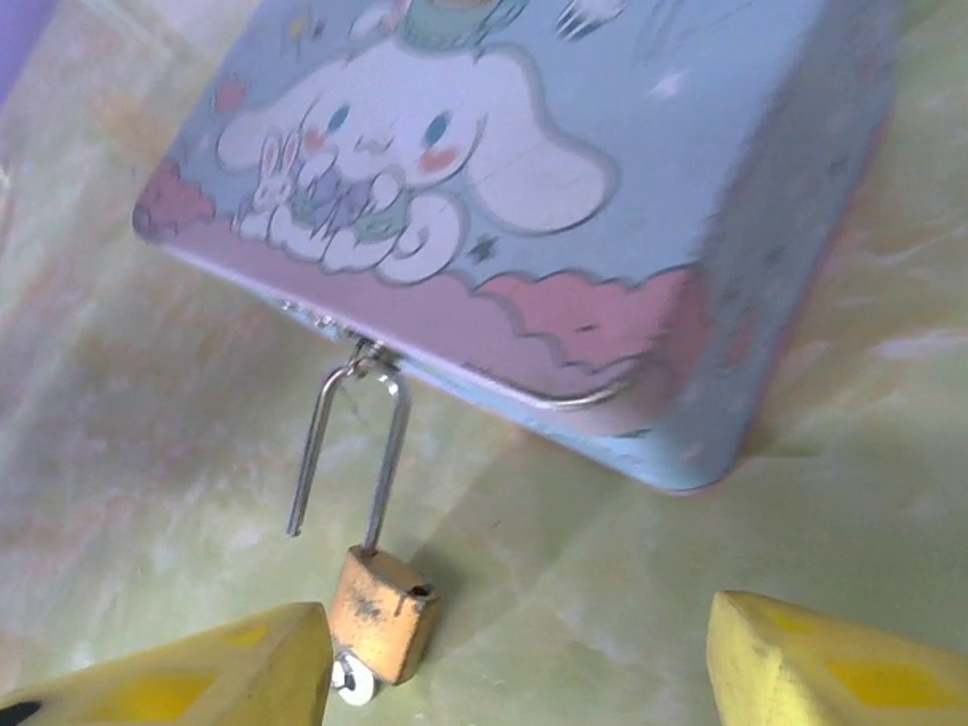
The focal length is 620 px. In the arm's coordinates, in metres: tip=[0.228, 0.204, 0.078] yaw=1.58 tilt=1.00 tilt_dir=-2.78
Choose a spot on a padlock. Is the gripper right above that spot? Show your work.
Padlock: pixel (383, 613)
Where the gripper would land: (653, 651)
Gap right in the image ≈ -0.066 m
Gap up in the image ≈ 0.012 m
Image right, in the arm's axes = (cos(yaw), sin(yaw)) = (cos(1.58), sin(1.58)) = (-0.009, 1.000)
Image up, in the arm's axes = (-sin(yaw), cos(yaw)) = (-1.000, -0.009)
Move = gap right · image right + gap up · image up = -0.066 · (-0.009, 1.000) + 0.012 · (-1.000, -0.009) = (-0.011, -0.066) m
Target = tip + move = (0.228, 0.204) + (-0.011, -0.066) = (0.217, 0.138) m
Distance to move = √((-0.011)² + (-0.066)²) = 0.067 m
Lined up (within 0.02 m)? 0.067 ≥ 0.02, so no
